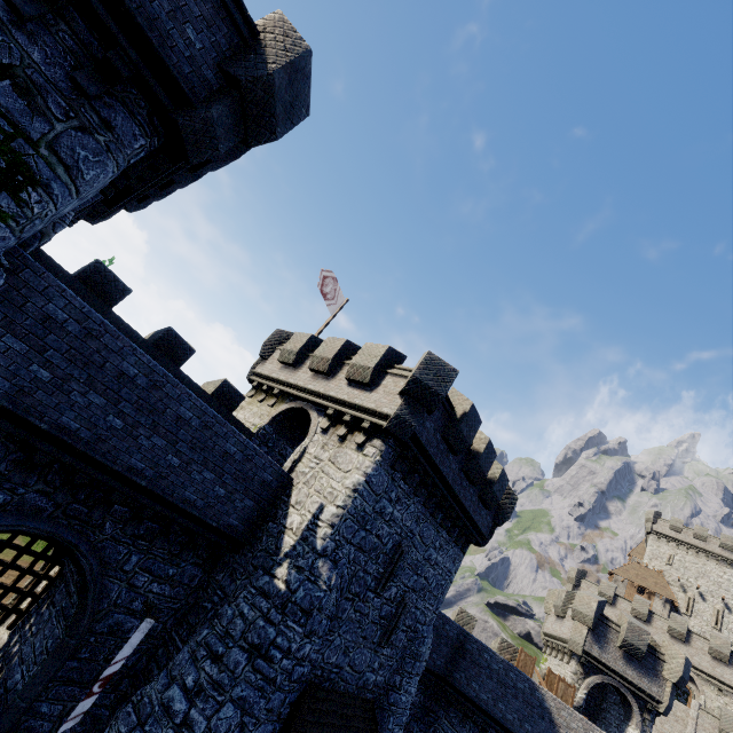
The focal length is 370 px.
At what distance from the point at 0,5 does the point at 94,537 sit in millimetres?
10690

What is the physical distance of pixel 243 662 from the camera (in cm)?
950

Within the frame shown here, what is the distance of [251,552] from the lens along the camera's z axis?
39.4 ft

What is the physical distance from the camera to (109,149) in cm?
610

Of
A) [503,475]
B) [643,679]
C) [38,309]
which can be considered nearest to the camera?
[38,309]

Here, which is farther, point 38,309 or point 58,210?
point 38,309

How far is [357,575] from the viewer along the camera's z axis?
12.3 m

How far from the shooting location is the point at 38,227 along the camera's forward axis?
6820 mm

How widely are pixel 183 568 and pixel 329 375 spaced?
8428 millimetres

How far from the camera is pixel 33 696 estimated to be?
898cm

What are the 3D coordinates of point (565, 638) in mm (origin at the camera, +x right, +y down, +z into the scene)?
(13521, 18508, 24938)

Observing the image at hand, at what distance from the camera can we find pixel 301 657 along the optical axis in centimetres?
1018

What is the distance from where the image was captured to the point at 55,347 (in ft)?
26.6

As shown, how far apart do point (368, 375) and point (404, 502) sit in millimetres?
4937

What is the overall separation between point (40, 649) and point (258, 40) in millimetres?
15724

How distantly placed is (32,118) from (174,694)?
12491mm

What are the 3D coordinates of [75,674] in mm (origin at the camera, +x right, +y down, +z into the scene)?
(-7754, 8181, 9750)

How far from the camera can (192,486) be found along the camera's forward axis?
10742 millimetres

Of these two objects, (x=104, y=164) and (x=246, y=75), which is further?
(x=246, y=75)

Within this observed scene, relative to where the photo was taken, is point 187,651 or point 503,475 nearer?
point 187,651

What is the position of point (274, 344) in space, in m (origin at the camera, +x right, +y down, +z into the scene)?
(-4.98, -1.21, 19.81)

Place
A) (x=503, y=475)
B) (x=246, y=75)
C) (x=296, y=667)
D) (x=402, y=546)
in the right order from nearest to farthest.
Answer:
(x=246, y=75)
(x=296, y=667)
(x=402, y=546)
(x=503, y=475)

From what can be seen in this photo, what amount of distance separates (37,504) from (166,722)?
610 centimetres
